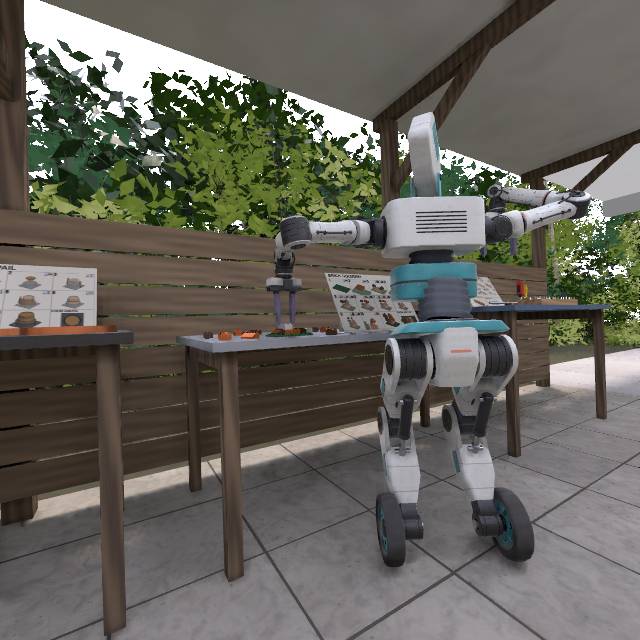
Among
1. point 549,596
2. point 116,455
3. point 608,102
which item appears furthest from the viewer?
point 608,102

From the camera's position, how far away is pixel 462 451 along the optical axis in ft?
3.831

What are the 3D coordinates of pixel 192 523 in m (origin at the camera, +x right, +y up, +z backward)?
(-0.511, -0.816, -1.325)

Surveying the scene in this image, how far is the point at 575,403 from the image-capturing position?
9.568ft

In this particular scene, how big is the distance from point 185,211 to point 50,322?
15.780ft

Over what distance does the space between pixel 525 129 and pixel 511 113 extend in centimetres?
34.7

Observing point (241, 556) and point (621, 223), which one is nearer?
point (241, 556)

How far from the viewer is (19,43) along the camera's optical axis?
1.400 meters

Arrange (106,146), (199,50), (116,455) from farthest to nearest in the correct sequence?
(106,146) → (199,50) → (116,455)

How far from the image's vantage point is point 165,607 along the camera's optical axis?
3.061 ft

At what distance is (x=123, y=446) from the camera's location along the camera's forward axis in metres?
1.548

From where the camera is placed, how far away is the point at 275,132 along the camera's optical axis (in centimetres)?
512.2

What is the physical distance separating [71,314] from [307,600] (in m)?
1.269

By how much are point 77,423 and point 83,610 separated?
0.758 meters

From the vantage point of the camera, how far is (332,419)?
2148 mm

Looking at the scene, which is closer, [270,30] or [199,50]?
[270,30]

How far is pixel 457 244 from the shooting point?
108.0 cm

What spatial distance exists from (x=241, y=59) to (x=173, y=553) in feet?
8.365

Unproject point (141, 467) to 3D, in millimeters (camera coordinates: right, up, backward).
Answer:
(-856, -707, -1585)

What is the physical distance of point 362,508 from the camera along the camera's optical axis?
139.3cm

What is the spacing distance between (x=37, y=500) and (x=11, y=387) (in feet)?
1.773

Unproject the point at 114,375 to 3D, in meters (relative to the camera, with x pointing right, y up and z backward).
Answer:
(-0.541, -0.146, -0.870)

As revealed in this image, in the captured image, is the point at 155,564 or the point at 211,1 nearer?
the point at 155,564
